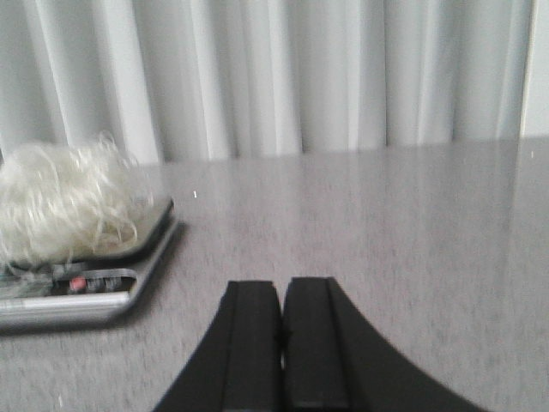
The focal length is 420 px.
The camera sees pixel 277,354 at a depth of 0.079 m.
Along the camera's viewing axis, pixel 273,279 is 0.371 m out.
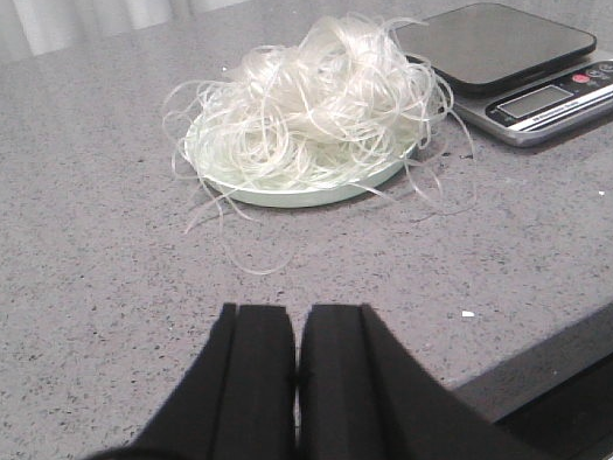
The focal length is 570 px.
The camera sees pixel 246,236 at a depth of 0.372 m.
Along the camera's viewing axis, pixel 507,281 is 0.316 m out.
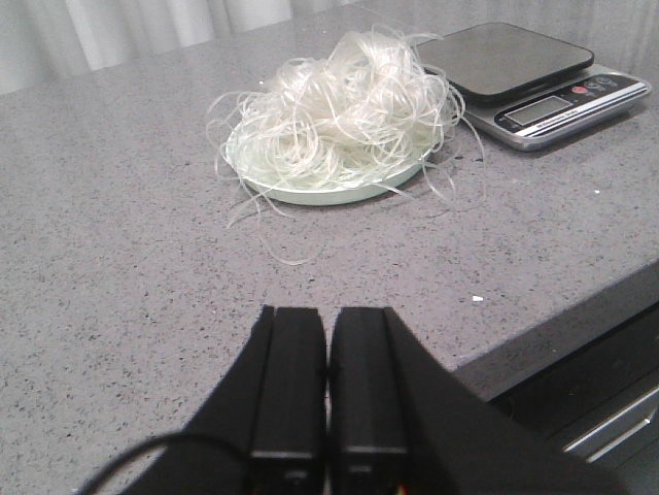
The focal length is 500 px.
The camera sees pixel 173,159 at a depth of 0.476 m.
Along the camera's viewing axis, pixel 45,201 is 0.443 m out.
